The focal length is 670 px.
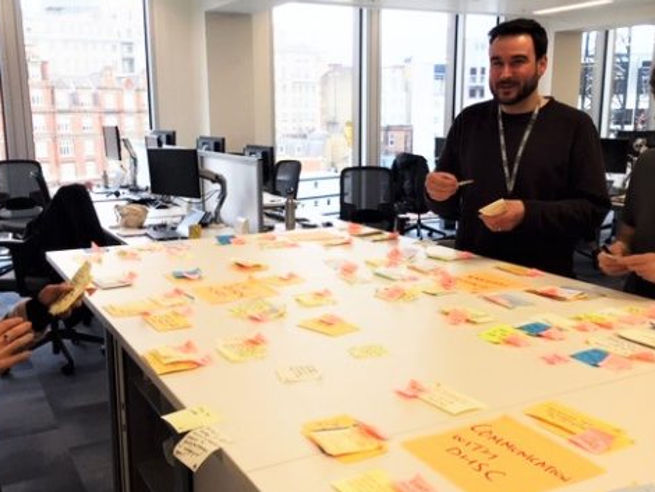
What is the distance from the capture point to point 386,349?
60.5 inches

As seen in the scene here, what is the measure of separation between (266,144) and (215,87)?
0.94 metres

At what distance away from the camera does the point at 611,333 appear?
5.30 ft

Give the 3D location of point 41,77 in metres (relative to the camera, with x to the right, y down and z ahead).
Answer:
(-3.01, -1.77, 7.14)

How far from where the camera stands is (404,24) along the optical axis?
9360mm

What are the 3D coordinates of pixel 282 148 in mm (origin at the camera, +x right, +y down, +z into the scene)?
(-592, -1274, 8839)

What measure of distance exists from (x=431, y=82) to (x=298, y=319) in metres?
8.62

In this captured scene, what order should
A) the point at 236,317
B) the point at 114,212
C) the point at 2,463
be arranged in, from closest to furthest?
the point at 236,317 < the point at 2,463 < the point at 114,212

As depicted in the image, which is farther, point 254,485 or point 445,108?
point 445,108

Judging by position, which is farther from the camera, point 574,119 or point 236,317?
point 574,119

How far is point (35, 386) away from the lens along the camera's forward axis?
378 centimetres

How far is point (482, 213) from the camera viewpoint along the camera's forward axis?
2.17 m

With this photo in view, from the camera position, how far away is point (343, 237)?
2.91 m

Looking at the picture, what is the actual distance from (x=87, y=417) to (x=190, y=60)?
5528 millimetres

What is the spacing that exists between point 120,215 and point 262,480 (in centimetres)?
354

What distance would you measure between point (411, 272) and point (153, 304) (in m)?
0.86

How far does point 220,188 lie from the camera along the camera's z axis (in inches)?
154

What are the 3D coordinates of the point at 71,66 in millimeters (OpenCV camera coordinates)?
(-2736, -1921, 7271)

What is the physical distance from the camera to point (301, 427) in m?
1.15

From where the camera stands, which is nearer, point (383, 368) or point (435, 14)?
point (383, 368)

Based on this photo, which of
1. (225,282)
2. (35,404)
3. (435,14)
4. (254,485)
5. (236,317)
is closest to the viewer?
(254,485)

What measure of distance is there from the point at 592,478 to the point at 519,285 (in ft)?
3.73

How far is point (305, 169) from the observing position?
9111 millimetres
